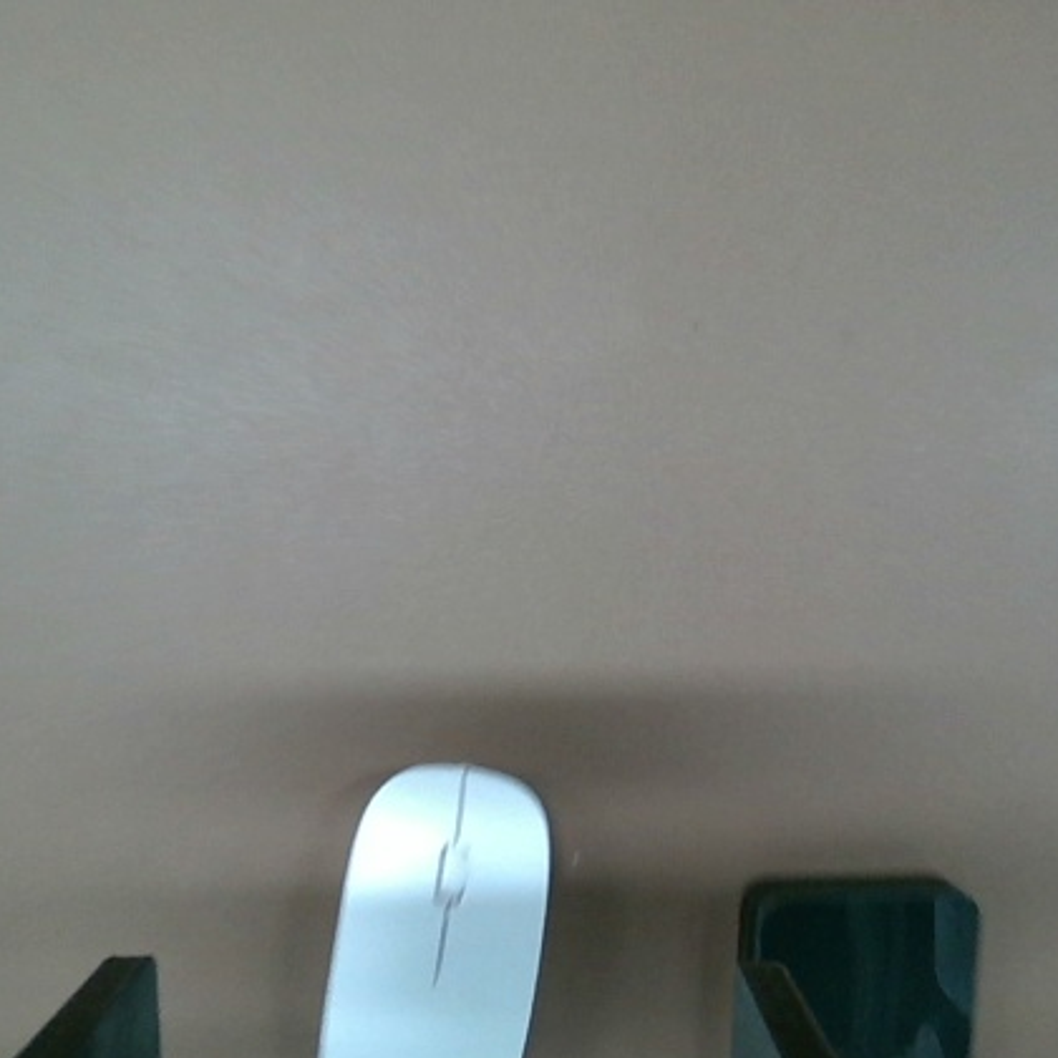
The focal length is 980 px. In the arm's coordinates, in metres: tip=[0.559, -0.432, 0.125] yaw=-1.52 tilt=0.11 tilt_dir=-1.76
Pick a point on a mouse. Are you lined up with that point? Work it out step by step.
Mouse: pixel (447, 875)
Spot straight below the gripper: (429, 782)
Error right in the picture ≈ 0.004 m
Error up in the picture ≈ -0.025 m
Picture right, in the arm's axes = (cos(yaw), sin(yaw)) = (cos(-1.52), sin(-1.52)) = (0.051, -0.999)
Picture up, in the arm's axes = (-sin(yaw), cos(yaw)) = (0.999, 0.051)
Move = error right · picture right + error up · picture up = 0.004 · (0.051, -0.999) + (-0.025) · (0.999, 0.051) = (-0.025, -0.005) m
Target = tip + move = (0.559, -0.432) + (-0.025, -0.005) = (0.534, -0.437) m
Distance to move = √((-0.025)² + (-0.005)²) = 0.025 m
Lined up (within 0.02 m)? 0.025 ≥ 0.02, so no
